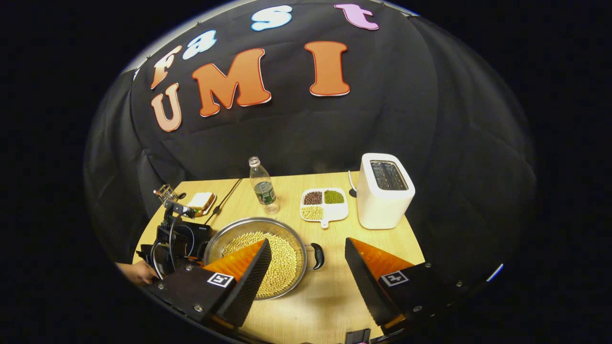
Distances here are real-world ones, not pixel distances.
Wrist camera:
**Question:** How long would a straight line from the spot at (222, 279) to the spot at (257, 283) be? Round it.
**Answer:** About 4 cm

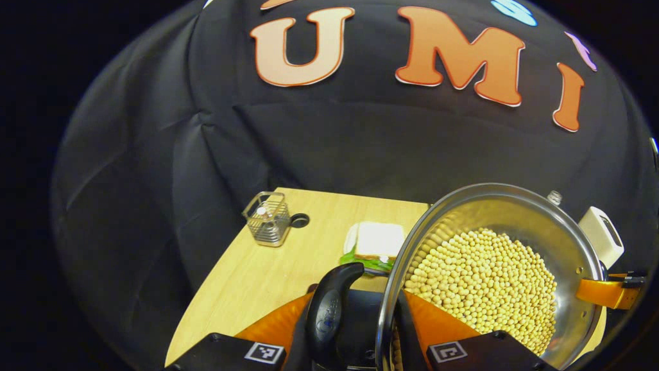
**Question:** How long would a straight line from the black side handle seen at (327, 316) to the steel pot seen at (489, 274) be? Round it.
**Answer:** About 18 cm

